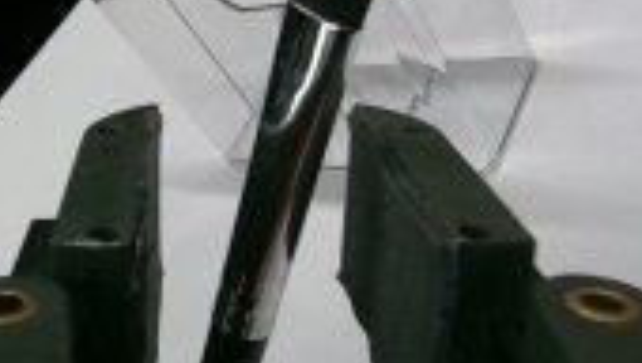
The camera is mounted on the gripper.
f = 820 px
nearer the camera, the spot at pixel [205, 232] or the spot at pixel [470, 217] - The spot at pixel [470, 217].
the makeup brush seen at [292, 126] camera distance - 3.5 inches.
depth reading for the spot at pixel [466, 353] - 3.2 inches.
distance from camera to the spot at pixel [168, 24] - 11.6 inches.
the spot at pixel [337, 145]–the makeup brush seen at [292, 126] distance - 9.1 inches.
